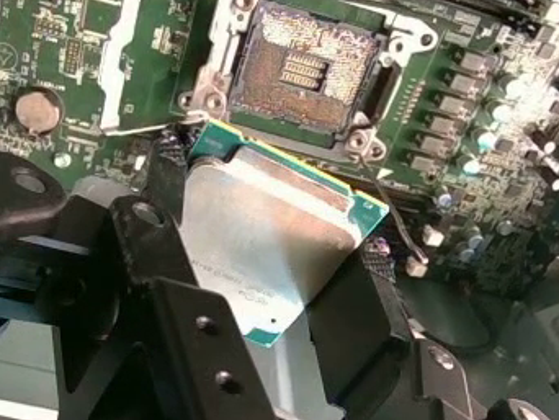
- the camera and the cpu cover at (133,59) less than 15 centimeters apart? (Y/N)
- N.
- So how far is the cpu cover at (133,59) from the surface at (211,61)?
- ~3.6 centimeters
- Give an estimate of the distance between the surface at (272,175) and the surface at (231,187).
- Straight line: 0.9 centimeters.
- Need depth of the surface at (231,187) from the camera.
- Roughly 13.6 centimeters.
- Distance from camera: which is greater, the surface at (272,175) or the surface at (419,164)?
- The surface at (419,164).
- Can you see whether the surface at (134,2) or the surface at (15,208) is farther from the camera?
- The surface at (134,2), by depth.
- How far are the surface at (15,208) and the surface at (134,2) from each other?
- Looks like 20.6 centimeters.
